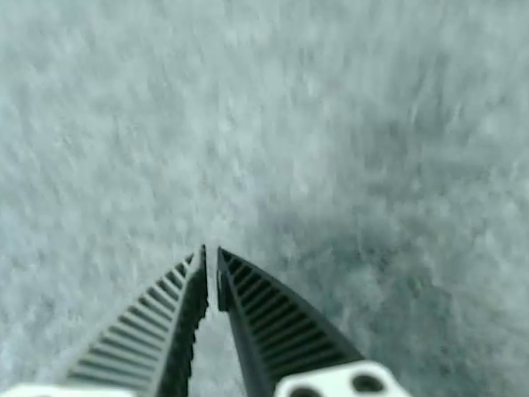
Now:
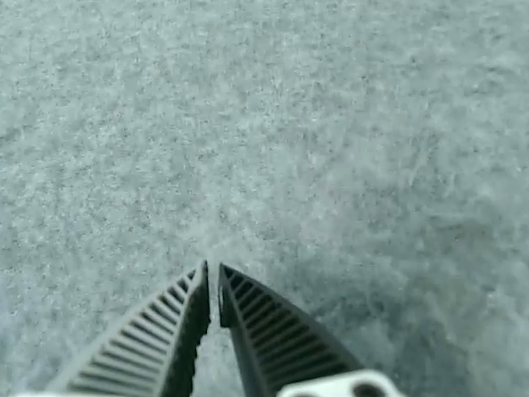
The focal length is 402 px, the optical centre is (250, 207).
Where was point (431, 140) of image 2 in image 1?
[436, 68]
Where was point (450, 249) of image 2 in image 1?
[443, 190]
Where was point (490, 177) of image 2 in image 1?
[494, 112]
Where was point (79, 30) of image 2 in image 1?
out of view
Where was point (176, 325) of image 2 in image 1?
[174, 311]
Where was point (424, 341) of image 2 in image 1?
[410, 283]
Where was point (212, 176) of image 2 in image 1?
[197, 109]
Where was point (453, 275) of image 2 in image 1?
[445, 218]
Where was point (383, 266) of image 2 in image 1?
[375, 209]
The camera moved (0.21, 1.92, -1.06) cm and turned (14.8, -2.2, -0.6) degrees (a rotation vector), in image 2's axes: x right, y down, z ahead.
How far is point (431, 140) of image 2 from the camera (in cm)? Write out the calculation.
Same point in image 1: (436, 68)
Lens distortion: small
With the camera's turn undone = (436, 68) rotated by (-14.8, 2.2, 0.6) degrees = (446, 177)
Parallax in y = 177 - 140 = 37 px
Pixels from centre = 177 - 207 = -30 px
Depth = (focal length * move down - pixels from centre * move ahead) / parallax = (402 * 1.92 - (-30) * (-1.06)) / 37 = (771.84 - 31.8) / 37 = 740.04 / 37 = 20.0 cm
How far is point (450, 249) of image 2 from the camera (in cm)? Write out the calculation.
Same point in image 1: (443, 190)
Lens distortion: small
With the camera's turn undone = (443, 190) rotated by (-14.8, 2.2, 0.6) degrees = (467, 298)
Parallax in y = 298 - 249 = 49 px
Pixels from centre = 298 - 207 = 91 px
Depth = (focal length * move down - pixels from centre * move ahead) / parallax = (402 * 1.92 - 91 * (-1.06)) / 49 = (771.84 - (-96.46)) / 49 = 868.3 / 49 = 17.7 cm
